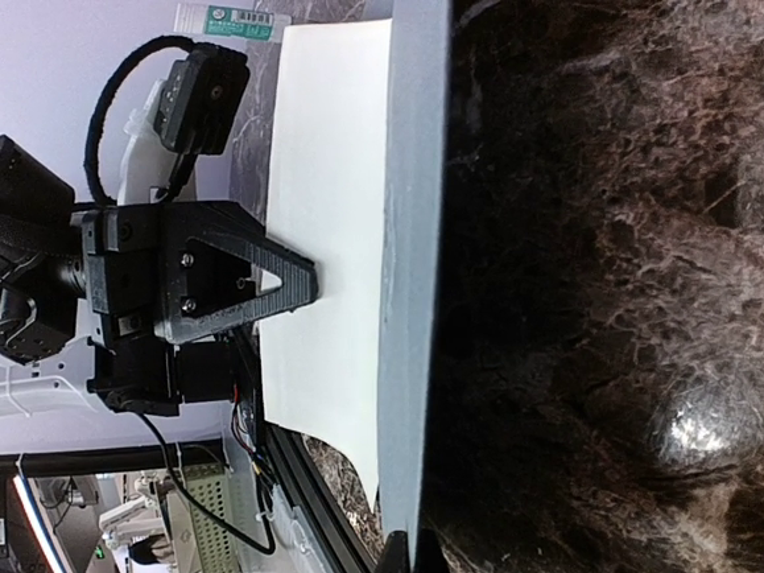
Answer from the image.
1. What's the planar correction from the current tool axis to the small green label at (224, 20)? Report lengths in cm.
Shift it 13.6 cm left and 17.0 cm up.
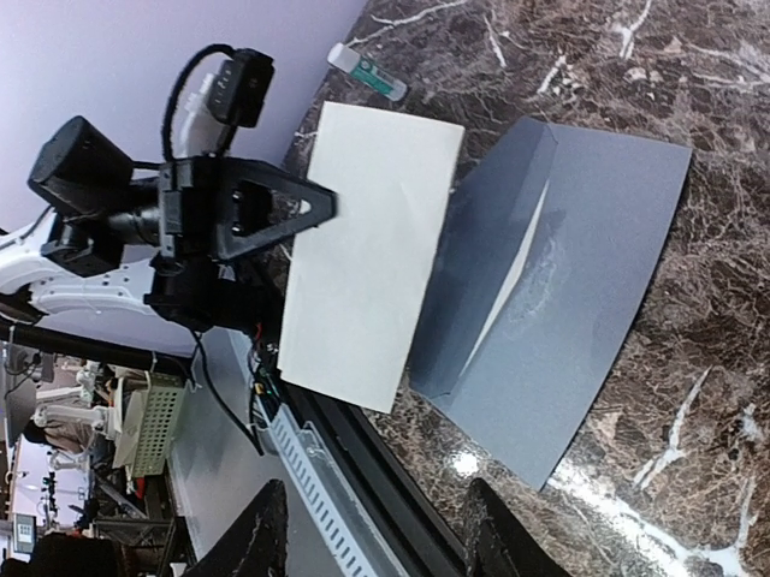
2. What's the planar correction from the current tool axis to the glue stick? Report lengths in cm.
Shift it 3.2 cm left and 13.8 cm up.
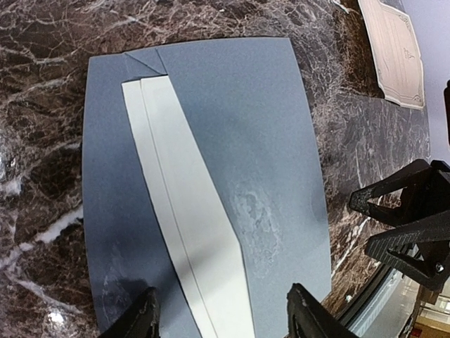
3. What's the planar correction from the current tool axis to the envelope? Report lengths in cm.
Shift it 0.9 cm right and 7.5 cm up.
